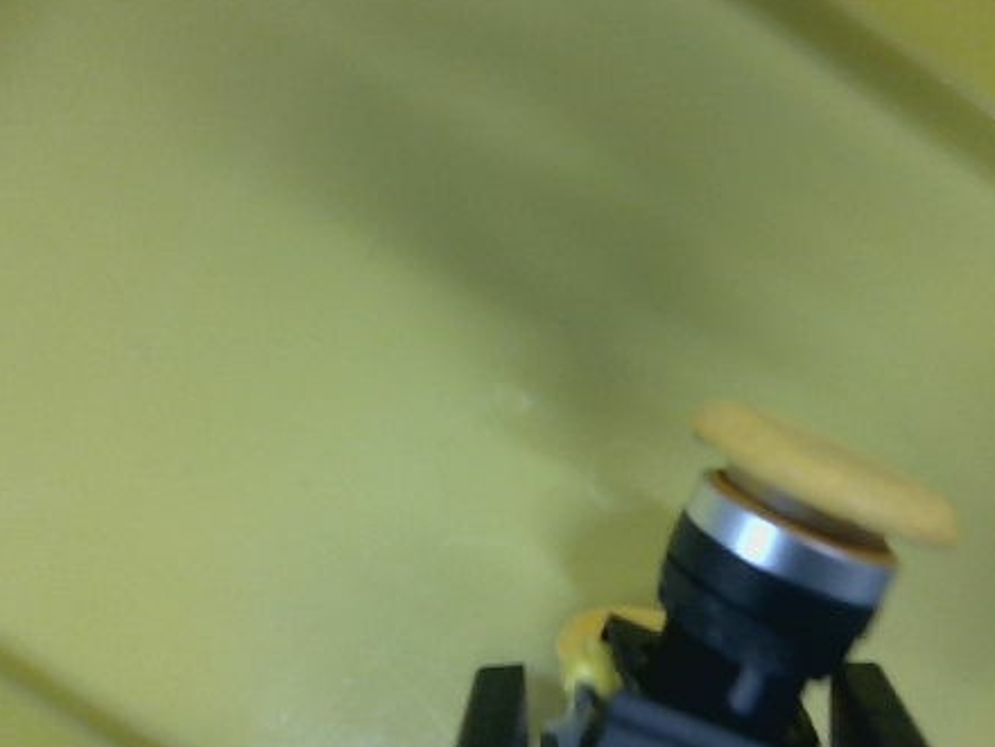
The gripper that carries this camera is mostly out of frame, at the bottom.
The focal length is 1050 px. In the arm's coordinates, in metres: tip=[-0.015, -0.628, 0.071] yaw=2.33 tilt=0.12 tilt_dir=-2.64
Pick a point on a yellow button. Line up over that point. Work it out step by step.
Yellow button: pixel (776, 585)
Spot straight below the gripper: (676, 725)
Offset right in the picture ≈ 0.011 m
Offset up in the picture ≈ 0.026 m
Picture right, in the arm's axes = (cos(yaw), sin(yaw)) = (cos(2.33), sin(2.33)) = (-0.688, 0.725)
Picture up, in the arm's axes = (-sin(yaw), cos(yaw)) = (-0.725, -0.688)
Move = offset right * picture right + offset up * picture up = 0.011 * (-0.688, 0.725) + 0.026 * (-0.725, -0.688) = (-0.026, -0.010) m
Goal = tip + move = (-0.015, -0.628) + (-0.026, -0.010) = (-0.041, -0.638) m
Distance to move = sqrt((-0.026)^2 + (-0.010)^2) = 0.028 m
Lined up before the move (within 0.02 m)? 0.028 >= 0.02, so no
